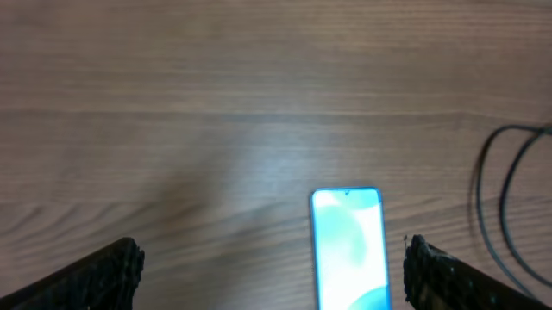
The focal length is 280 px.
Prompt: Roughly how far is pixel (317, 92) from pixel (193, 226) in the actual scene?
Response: 19.1 centimetres.

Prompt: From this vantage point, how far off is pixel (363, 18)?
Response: 33.1 centimetres.

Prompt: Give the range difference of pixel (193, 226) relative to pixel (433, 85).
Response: -6.4 centimetres.

